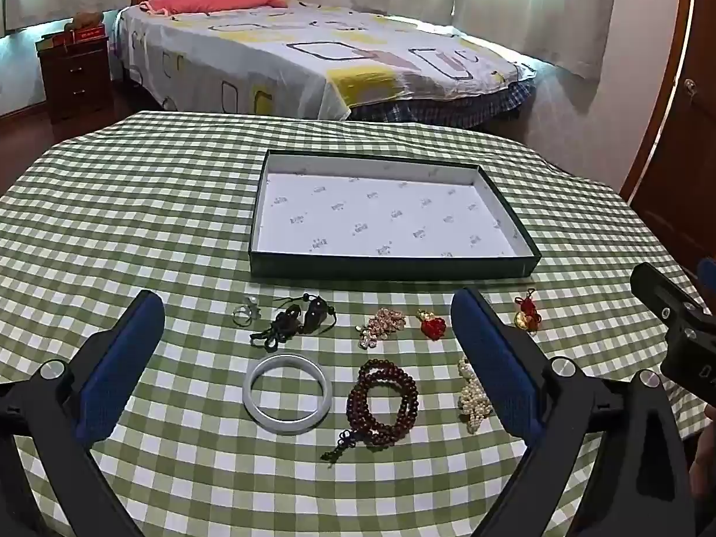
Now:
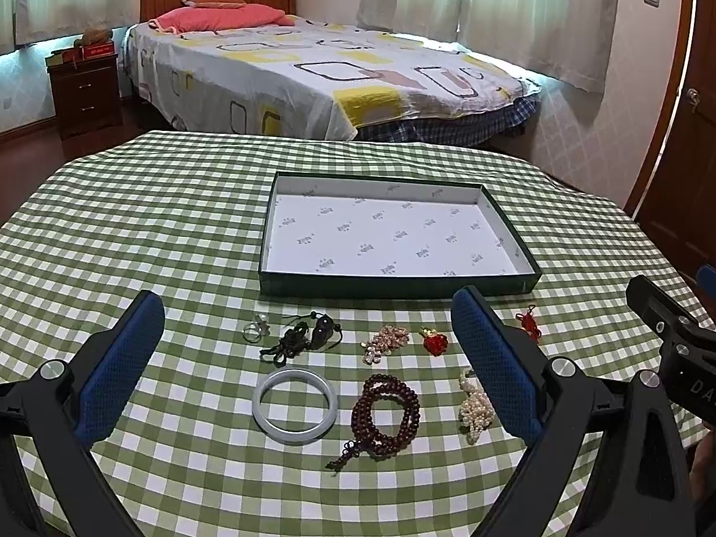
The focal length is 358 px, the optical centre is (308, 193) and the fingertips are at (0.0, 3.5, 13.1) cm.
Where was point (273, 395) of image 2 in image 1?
[264, 382]
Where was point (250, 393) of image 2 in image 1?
[241, 379]
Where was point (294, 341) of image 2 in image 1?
[286, 324]
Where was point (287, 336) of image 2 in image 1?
[279, 319]
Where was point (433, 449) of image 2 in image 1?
[432, 438]
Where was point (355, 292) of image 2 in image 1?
[350, 273]
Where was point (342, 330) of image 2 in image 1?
[336, 313]
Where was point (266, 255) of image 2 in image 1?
[256, 235]
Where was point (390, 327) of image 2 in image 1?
[386, 310]
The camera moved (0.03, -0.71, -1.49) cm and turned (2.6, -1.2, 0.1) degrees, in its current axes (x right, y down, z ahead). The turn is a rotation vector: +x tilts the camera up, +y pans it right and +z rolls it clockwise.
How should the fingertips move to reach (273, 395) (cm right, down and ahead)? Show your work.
Same point in image 1: (264, 382)
Lens distortion: too large to triangulate
Estimated depth ≈ 26.2 cm
Right of the camera ≈ -3.0 cm
Down from the camera ≈ 16.7 cm
Offset = (right, down, depth) - fingertips = (-3.0, 16.7, 26.2) - (0.0, 3.5, 13.1) = (-3.0, 13.2, 13.1) cm
Between the fingers? no
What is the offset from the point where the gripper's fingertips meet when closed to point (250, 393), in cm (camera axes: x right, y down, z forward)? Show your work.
Same point in image 1: (241, 379)
Lens distortion: too large to triangulate
Estimated depth ≈ 26.2 cm
Right of the camera ≈ -4.8 cm
Down from the camera ≈ 16.6 cm
Offset = (right, down, depth) - fingertips = (-4.8, 16.6, 26.2) - (0.0, 3.5, 13.1) = (-4.8, 13.1, 13.1) cm
Between the fingers? no
